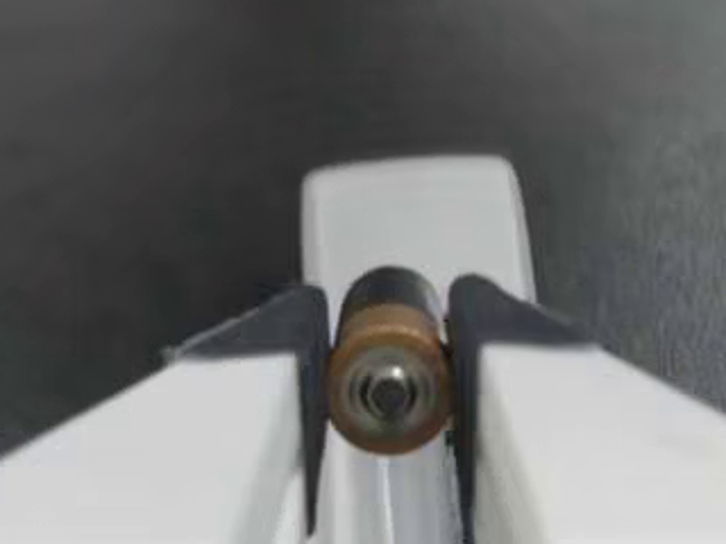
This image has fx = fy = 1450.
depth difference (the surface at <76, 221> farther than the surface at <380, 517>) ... 0.083 metres
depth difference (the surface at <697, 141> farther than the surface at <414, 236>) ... 0.048 metres
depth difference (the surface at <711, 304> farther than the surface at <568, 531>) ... 0.242 metres
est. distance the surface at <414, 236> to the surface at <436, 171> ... 0.020 metres
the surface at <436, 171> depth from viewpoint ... 0.306 metres
